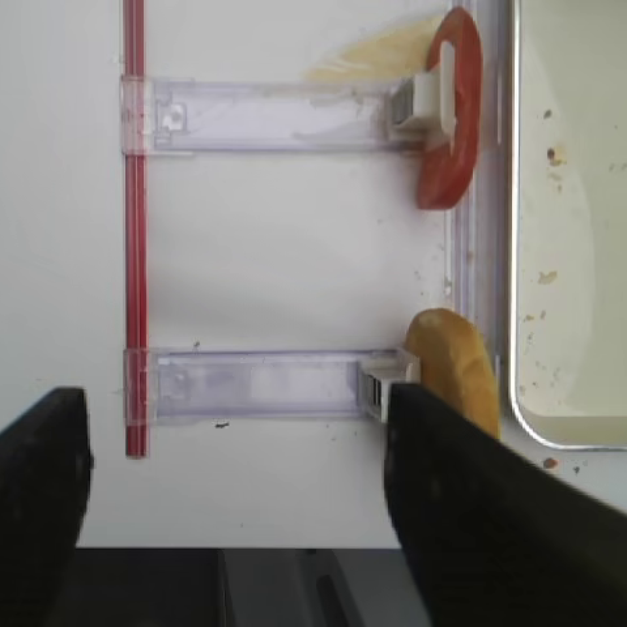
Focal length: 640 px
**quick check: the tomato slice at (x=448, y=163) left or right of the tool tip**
right

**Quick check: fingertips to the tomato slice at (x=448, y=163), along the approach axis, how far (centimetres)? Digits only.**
17.7

